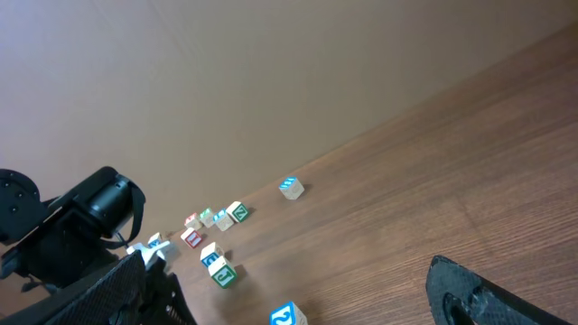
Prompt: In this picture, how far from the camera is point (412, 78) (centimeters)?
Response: 55.8 cm

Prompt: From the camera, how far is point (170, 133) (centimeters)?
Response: 64.0 cm

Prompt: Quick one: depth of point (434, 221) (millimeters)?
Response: 323 mm

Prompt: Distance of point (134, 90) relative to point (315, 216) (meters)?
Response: 0.451 m

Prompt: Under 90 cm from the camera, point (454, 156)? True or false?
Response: True

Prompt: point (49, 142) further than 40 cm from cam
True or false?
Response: True

